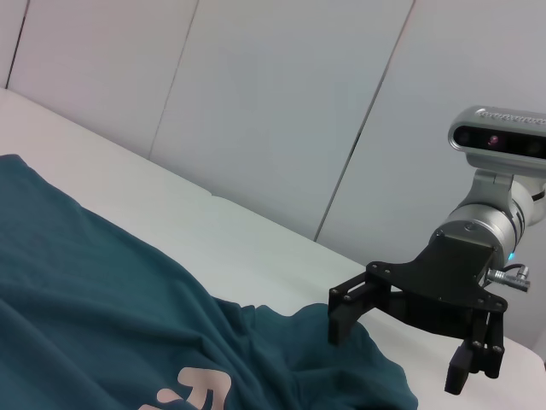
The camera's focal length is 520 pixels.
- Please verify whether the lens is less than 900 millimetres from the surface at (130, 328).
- yes
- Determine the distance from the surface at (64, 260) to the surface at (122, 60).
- approx. 681 millimetres
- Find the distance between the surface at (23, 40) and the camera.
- approx. 1134 millimetres
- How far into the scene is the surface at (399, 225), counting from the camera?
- approx. 884 millimetres
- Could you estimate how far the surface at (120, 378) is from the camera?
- approx. 347 millimetres
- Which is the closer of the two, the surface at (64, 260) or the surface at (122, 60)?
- the surface at (64, 260)
